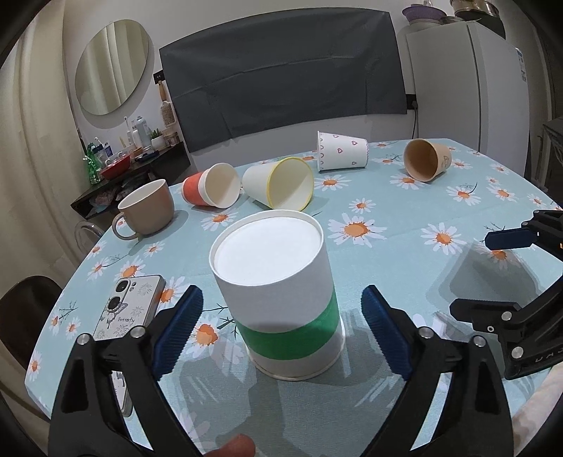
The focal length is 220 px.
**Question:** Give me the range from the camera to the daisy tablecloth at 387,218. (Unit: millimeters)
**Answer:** 240 mm

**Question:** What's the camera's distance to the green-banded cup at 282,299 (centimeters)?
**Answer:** 8.2 cm

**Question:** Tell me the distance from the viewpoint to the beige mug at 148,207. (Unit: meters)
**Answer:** 0.294 m

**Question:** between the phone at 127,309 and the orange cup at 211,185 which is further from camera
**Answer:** the orange cup

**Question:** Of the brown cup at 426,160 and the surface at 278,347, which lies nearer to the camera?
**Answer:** the surface at 278,347

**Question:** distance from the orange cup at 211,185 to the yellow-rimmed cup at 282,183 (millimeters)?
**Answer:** 116 mm

